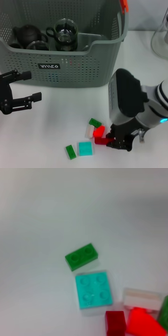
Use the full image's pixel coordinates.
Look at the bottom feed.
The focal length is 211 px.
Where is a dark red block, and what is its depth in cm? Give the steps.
Location: (114, 323)
Edges: (105, 323), (125, 323)
Size in pixels = 125 - 105 = 20 px
Actual size ≈ 1.7 cm
Distance from the camera = focal length * actual size / size in pixels = 211 * 1.7 / 20 = 17.9 cm
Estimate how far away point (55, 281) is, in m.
0.218
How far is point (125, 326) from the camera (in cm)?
18.0
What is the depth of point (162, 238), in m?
0.228
